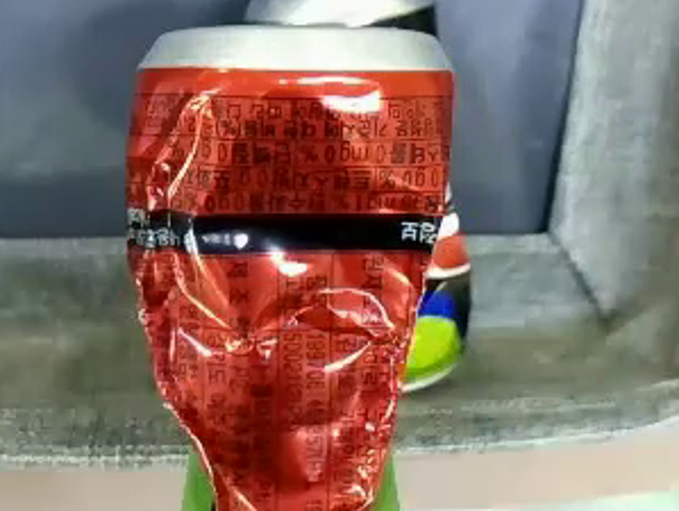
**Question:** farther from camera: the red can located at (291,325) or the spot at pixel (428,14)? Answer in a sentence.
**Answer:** Between the red can located at (291,325) and the spot at pixel (428,14), the one lying at greater depth is the spot at pixel (428,14).

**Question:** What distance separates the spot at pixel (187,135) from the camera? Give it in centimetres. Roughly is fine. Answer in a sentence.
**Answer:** The z-distance from the camera to the spot at pixel (187,135) is 11 centimetres.

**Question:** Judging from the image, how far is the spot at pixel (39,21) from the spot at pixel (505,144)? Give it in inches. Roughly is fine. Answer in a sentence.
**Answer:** Measured in 3D, the distance from the spot at pixel (39,21) to the spot at pixel (505,144) is 6 inches.

